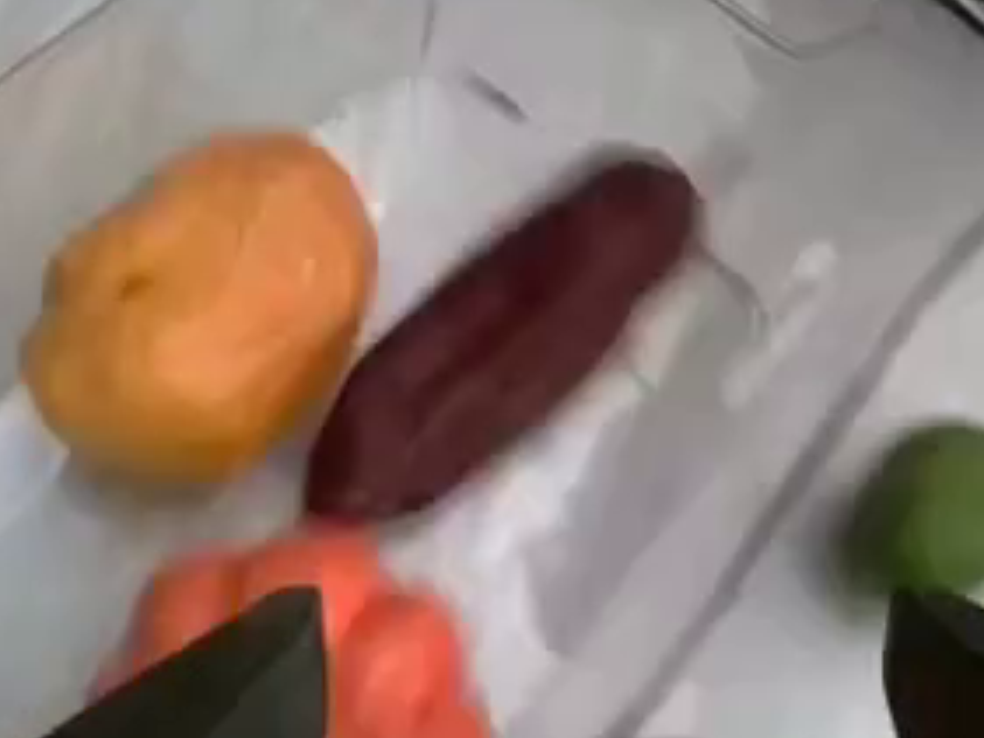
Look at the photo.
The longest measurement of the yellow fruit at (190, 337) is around 0.083m.
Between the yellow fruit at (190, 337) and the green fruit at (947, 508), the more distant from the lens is the green fruit.
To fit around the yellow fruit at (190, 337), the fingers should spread 0.055m.
